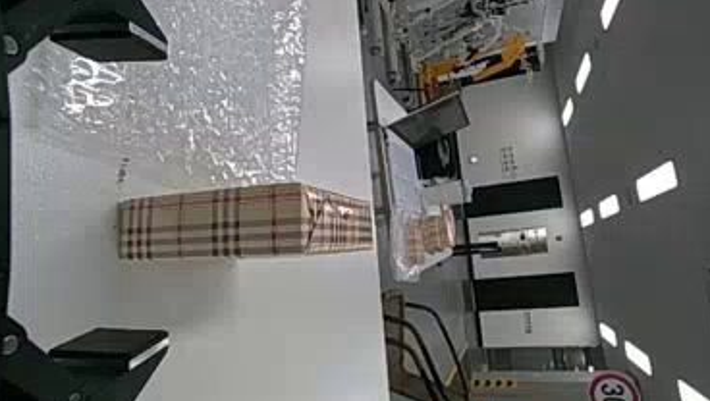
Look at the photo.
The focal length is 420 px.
farther from camera: point (629,87) or the plaid box @ (226,222)? Not visible? Then just say "not visible". Point (629,87)
At what distance from the camera does point (164,365) appear in m? 0.23 m
